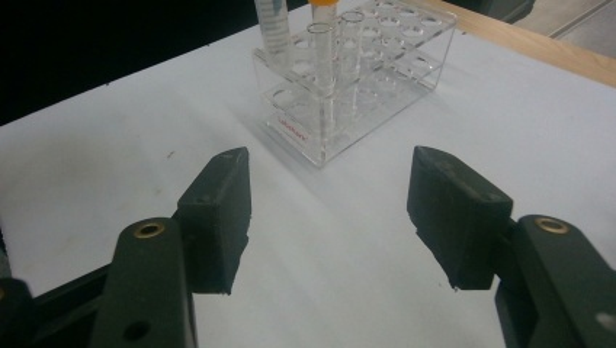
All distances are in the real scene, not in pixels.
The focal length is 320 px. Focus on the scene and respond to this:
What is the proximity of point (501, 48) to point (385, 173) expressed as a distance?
24.1 cm

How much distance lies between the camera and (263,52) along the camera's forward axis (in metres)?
0.239

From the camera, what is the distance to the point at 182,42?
44.7 centimetres

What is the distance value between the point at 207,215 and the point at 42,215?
246 millimetres

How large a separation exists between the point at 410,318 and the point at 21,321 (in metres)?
0.178

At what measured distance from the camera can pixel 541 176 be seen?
0.242 metres

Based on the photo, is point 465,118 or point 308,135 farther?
point 465,118

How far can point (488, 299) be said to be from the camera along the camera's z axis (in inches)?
7.37

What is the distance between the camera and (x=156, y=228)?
0.073 meters

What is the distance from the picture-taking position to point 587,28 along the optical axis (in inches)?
67.42

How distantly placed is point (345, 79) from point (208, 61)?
0.721 feet

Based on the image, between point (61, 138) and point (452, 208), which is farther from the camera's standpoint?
point (61, 138)

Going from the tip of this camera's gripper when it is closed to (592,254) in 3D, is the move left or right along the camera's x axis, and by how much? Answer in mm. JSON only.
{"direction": "right", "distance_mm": 46}

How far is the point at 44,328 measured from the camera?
0.060m

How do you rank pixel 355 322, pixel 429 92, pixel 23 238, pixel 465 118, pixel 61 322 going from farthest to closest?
pixel 429 92
pixel 465 118
pixel 23 238
pixel 355 322
pixel 61 322

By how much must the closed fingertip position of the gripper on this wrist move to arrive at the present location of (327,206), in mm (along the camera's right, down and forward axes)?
(6, 18, 122)

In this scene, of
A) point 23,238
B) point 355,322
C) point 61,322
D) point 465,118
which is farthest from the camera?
point 465,118

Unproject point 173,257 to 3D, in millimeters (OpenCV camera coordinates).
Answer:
(-27, 17, 63)

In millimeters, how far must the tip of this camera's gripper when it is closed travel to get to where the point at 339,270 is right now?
107

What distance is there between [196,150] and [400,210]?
0.178 m

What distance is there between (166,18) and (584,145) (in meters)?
0.487

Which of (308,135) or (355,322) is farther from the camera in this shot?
(308,135)

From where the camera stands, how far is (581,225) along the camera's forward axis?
0.702 feet

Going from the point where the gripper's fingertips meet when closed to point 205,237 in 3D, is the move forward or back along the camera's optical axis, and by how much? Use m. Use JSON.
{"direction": "back", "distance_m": 0.038}

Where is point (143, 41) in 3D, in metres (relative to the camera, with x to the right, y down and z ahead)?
(-0.217, -0.175, 0.414)

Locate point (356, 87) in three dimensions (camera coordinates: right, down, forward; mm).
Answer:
(35, -62, 225)

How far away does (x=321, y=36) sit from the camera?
194 mm
